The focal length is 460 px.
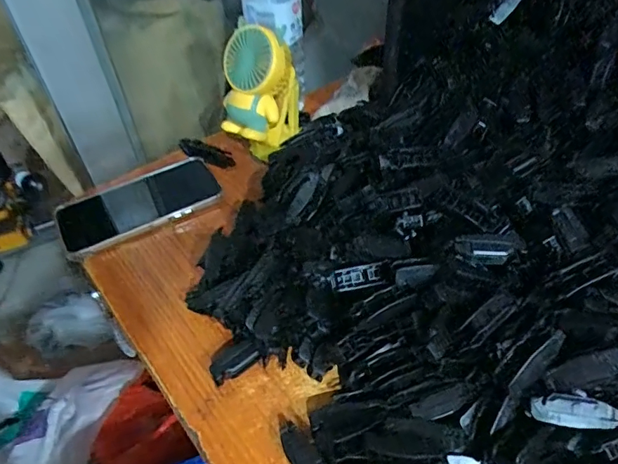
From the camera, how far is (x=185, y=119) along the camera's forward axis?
81.4 centimetres

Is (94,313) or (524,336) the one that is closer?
(524,336)

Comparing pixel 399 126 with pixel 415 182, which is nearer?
pixel 415 182

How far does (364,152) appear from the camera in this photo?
1.439 ft

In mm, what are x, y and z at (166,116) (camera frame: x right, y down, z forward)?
(-244, -198, 784)

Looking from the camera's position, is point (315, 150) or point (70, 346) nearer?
point (315, 150)

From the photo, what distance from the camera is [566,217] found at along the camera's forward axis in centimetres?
33.8

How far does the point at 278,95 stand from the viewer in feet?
1.570

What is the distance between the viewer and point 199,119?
0.835 m

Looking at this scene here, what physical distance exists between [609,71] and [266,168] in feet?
1.236

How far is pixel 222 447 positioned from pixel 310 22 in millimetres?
1221

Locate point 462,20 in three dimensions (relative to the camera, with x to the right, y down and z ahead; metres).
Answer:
(0.174, -0.240, 0.520)

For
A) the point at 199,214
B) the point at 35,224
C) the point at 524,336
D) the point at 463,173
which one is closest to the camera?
the point at 524,336

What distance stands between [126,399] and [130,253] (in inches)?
20.45

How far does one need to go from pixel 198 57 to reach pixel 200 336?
1.570 feet

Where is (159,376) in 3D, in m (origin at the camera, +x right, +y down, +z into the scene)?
(-0.118, 0.114, 0.362)

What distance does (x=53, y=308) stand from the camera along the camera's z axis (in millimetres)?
1075

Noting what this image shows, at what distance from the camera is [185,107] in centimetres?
78.6

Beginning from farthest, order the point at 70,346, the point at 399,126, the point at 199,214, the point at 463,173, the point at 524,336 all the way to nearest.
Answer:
the point at 70,346, the point at 199,214, the point at 399,126, the point at 463,173, the point at 524,336

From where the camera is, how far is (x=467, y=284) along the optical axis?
1.031ft

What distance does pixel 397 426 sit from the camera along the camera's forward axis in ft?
0.983

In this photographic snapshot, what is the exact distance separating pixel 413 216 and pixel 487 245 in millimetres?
62

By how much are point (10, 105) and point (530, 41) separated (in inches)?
26.01
